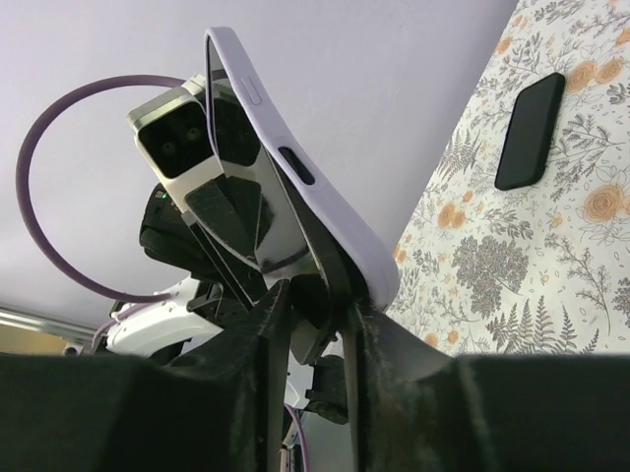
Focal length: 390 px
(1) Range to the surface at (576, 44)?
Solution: 48.2 cm
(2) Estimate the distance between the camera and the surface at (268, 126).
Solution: 13.1 cm
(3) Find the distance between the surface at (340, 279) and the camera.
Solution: 12.3 cm
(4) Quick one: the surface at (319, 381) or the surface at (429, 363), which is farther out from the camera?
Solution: the surface at (319, 381)
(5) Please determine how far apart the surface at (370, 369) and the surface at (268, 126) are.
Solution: 8.8 cm
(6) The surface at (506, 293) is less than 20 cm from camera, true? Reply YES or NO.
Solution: NO
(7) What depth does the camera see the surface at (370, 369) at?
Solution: 7.9 cm
